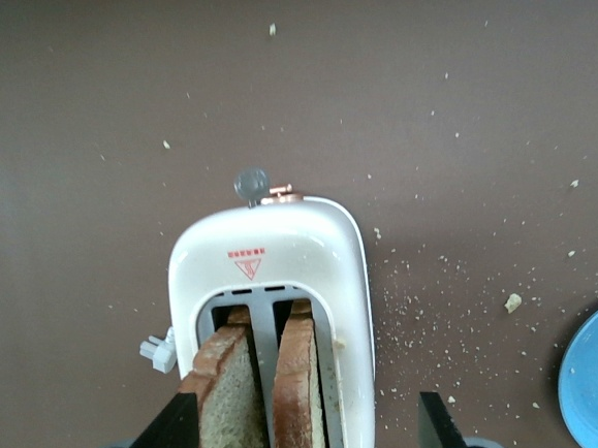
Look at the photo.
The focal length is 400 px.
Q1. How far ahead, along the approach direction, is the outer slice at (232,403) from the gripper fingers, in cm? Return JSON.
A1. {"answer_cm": 7.1}

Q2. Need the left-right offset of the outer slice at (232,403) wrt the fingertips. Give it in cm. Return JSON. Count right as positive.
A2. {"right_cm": -5.0}

